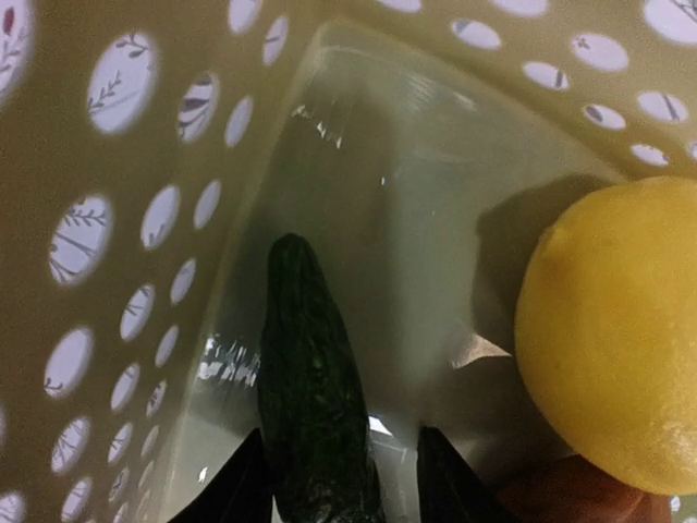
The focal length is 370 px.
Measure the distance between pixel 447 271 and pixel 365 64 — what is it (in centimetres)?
5.0

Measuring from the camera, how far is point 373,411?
9.4 cm

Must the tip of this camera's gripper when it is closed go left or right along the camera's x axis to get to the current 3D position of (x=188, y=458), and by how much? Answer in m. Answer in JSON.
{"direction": "left", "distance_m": 0.051}

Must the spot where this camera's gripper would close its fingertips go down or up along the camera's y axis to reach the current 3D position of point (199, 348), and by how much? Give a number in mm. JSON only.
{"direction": "up", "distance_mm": 28}

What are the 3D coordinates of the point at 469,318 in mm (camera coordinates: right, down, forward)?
(31, 15, 87)

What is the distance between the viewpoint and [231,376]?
92 millimetres

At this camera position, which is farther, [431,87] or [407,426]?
[407,426]

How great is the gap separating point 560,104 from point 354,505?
0.104 m

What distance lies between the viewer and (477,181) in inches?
3.10

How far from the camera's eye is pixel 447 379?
0.301 ft

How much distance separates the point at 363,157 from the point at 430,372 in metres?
0.056

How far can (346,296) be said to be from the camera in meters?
0.086

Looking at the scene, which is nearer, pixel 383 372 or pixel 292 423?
pixel 292 423

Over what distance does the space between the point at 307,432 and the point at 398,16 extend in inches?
3.54

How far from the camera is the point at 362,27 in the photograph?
7.1 centimetres

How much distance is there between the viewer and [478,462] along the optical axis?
0.100m

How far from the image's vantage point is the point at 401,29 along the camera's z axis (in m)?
0.070

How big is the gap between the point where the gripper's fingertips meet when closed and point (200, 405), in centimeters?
4.3

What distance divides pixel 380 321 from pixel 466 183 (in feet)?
0.124

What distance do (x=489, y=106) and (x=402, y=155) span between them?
23 millimetres

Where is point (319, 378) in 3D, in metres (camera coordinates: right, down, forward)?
(-0.005, 0.024, 0.072)

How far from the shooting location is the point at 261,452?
0.080 m

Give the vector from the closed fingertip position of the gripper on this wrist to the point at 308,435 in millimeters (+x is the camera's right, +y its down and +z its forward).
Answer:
(-8, -15, -24)

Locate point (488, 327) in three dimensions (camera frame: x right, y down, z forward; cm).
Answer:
(3.6, 1.8, 8.8)
